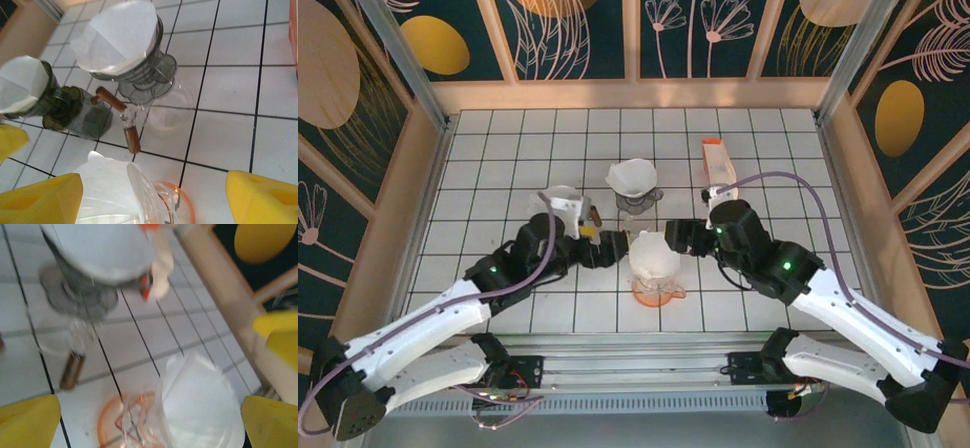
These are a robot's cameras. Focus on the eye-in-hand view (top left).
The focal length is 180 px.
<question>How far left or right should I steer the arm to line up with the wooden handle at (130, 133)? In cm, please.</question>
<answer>Estimate: 3.1 cm left.</answer>
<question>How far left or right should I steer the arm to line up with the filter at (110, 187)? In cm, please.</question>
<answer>Estimate: 4.2 cm left.</answer>
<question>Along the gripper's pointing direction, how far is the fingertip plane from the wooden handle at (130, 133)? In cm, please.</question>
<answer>About 17.8 cm along the axis.</answer>
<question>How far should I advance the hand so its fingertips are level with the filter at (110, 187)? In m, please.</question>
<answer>The filter at (110, 187): 0.069 m.</answer>
